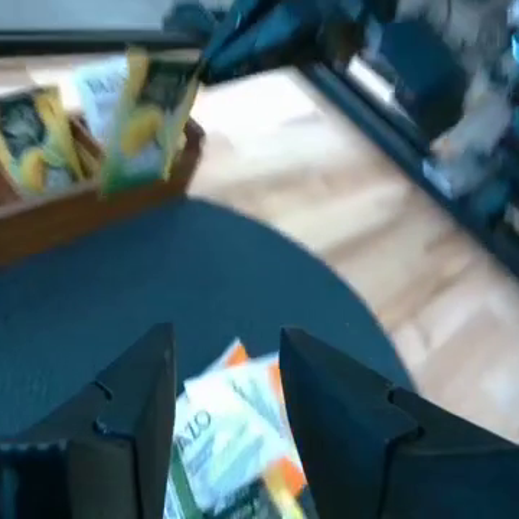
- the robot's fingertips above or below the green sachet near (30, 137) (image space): Below.
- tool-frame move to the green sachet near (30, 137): 4.9 inches to the left, 1.1 inches up, 9.5 inches forward.
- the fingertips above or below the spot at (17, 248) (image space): Below.
